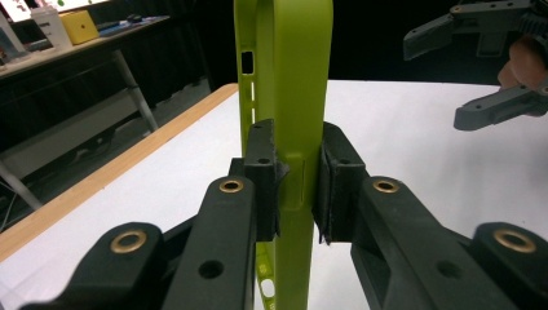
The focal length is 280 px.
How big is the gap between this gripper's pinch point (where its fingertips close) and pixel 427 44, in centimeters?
20.5

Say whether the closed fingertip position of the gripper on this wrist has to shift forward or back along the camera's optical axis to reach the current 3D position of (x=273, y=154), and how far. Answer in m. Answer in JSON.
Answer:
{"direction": "back", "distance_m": 0.024}

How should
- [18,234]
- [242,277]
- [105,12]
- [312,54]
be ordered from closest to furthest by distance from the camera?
[242,277], [312,54], [18,234], [105,12]

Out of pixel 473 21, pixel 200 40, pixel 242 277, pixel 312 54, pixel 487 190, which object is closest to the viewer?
pixel 242 277

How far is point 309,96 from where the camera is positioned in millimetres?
86

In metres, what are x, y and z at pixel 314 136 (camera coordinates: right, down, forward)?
(0.013, -0.006, 0.092)

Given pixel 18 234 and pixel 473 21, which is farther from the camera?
pixel 18 234

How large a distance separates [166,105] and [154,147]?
2023mm

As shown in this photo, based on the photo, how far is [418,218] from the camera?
6.6 centimetres

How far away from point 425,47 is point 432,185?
140mm

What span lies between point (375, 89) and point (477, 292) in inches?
19.20

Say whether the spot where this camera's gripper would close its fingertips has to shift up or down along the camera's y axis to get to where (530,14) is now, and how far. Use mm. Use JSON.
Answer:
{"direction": "up", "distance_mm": 104}

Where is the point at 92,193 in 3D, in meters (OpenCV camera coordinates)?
(-0.280, 0.058, 0.429)

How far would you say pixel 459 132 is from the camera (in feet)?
1.170

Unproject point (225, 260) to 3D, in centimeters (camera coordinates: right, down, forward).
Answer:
(-0.9, 2.0, 5.4)

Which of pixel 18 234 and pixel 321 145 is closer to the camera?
pixel 321 145

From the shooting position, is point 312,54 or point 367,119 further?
point 367,119

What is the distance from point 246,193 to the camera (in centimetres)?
7.5

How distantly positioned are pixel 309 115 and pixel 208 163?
0.331 meters

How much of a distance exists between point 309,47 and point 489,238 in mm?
64

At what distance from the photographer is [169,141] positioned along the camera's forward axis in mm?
478

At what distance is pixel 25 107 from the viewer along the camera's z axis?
1.342 metres

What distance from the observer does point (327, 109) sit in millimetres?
467

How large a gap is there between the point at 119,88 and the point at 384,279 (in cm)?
192.7

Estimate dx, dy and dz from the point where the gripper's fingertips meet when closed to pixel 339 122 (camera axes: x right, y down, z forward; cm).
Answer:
(9.0, -5.3, 31.7)

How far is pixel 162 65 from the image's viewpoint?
2302mm

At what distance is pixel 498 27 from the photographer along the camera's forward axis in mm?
217
